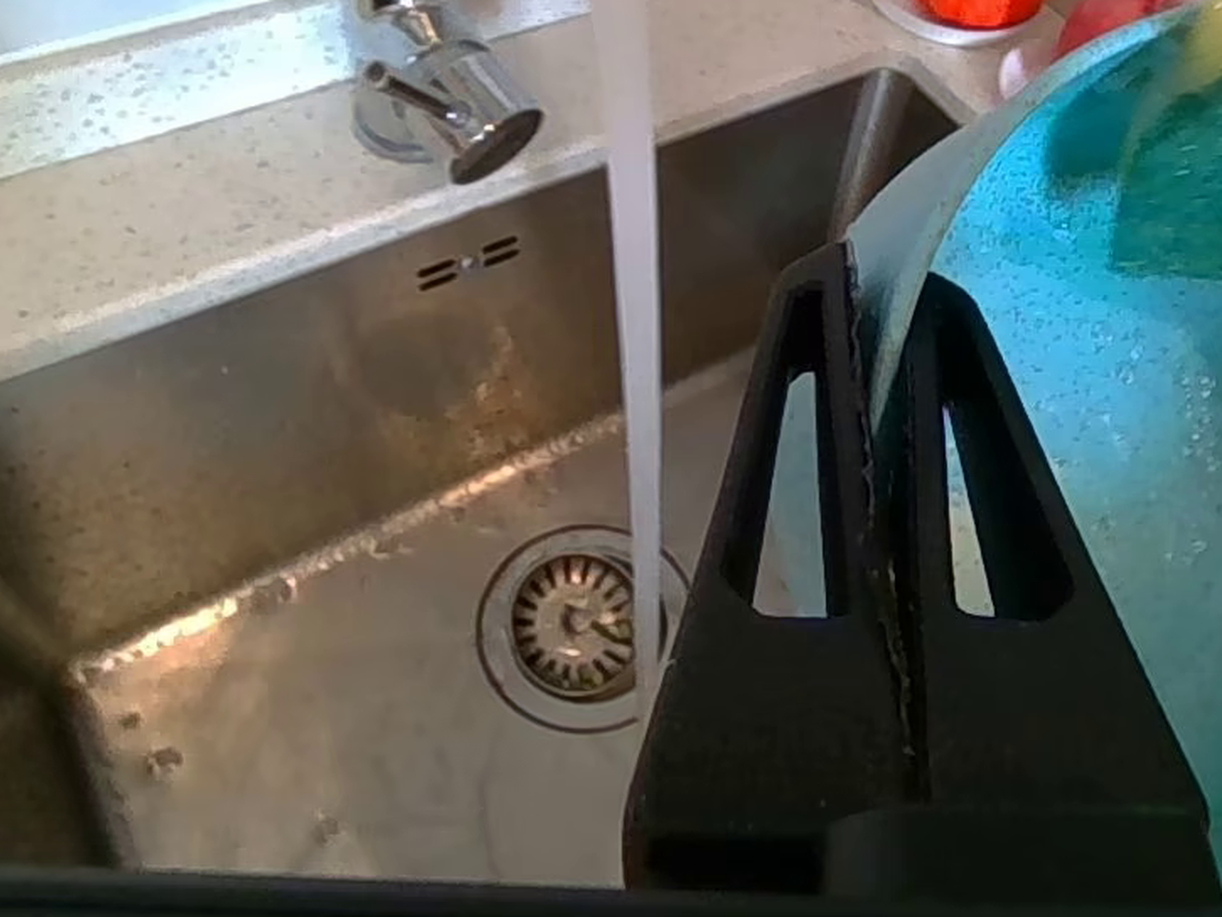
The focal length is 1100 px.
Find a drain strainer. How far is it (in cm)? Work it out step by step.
Pixel: (555, 614)
Opposite edges: (556, 531), (556, 727)
Span in the image = 727 - 531 = 196 px
Real span: about 10.6 cm
Distance from the camera = focal length * real span / span in the image = 1100 * 10.6 / 196 = 59.5 cm
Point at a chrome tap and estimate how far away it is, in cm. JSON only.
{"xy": [435, 83], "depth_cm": 38.0}
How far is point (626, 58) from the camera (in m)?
0.249
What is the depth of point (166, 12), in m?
0.433
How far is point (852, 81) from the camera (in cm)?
56.1
